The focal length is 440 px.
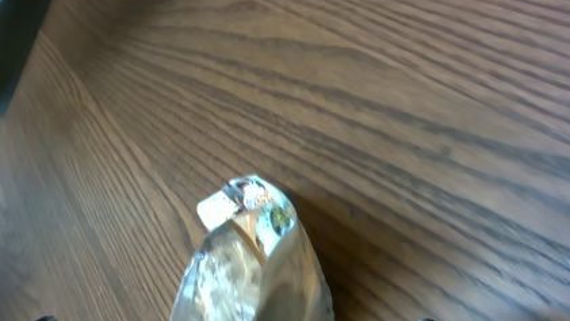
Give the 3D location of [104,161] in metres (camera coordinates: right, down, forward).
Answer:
(-0.135, 0.001, 0.317)

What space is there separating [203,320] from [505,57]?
142 millimetres

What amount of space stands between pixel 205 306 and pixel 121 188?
0.552 feet

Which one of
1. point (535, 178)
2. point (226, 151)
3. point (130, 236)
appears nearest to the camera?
point (535, 178)

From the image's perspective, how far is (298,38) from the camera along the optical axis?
0.748ft

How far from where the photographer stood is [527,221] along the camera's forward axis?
0.149m

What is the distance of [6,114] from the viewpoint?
0.474 meters

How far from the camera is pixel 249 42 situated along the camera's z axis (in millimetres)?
250

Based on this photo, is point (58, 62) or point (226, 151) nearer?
point (226, 151)

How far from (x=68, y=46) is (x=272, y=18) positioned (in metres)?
0.259

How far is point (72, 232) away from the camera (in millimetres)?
324

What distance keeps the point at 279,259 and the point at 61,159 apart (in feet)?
0.936

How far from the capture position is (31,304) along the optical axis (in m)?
0.340

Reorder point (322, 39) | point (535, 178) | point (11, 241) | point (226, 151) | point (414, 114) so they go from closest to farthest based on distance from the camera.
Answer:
point (535, 178) < point (414, 114) < point (322, 39) < point (226, 151) < point (11, 241)

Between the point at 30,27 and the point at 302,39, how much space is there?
37.8 centimetres

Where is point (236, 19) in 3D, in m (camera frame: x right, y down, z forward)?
(-0.029, -0.083, 0.261)

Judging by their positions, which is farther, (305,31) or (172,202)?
(172,202)

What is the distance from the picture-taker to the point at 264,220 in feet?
0.532

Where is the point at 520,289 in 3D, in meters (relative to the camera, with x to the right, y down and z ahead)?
(0.074, 0.041, 0.145)

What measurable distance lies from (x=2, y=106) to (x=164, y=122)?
0.321 m

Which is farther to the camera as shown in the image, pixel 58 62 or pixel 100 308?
pixel 58 62

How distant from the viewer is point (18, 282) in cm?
36.5

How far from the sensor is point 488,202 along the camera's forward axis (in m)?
0.157
